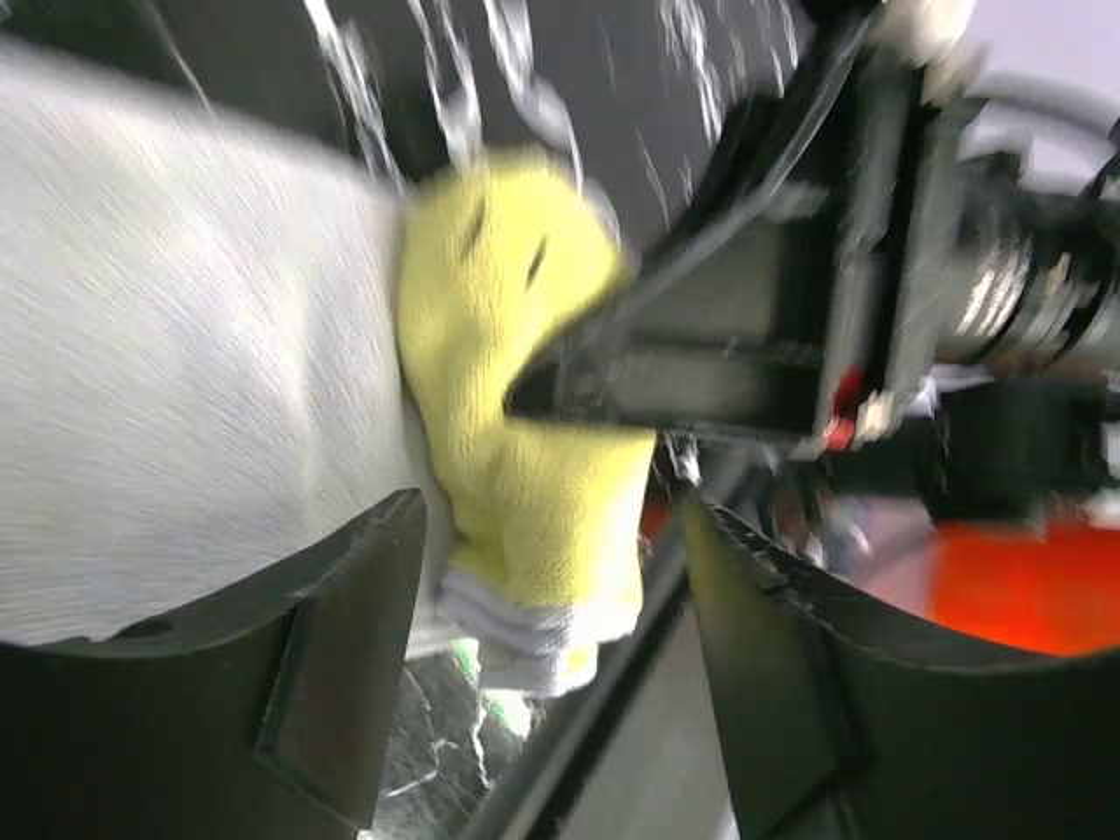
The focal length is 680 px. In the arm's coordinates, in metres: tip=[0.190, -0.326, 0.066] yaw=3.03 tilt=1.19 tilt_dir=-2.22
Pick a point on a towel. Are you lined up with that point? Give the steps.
Towel: at (508, 254)
Spot straight below the gripper: (383, 503)
Offset right in the image ≈ -0.001 m
Offset up in the image ≈ 0.060 m
Image right, in the arm's axes = (cos(yaw), sin(yaw)) = (cos(3.03), sin(3.03)) = (-0.994, 0.111)
Image up, in the arm's axes = (-sin(yaw), cos(yaw)) = (-0.111, -0.994)
Move = offset right × image right + offset up × image up = -0.001 × (-0.994, 0.111) + 0.060 × (-0.111, -0.994) = (-0.006, -0.060) m
New position = tip + move = (0.190, -0.326) + (-0.006, -0.060) = (0.184, -0.386) m
Distance to move = √((-0.006)² + (-0.060)²) = 0.060 m
Lined up (within 0.02 m)? 0.060 ≥ 0.02, so no
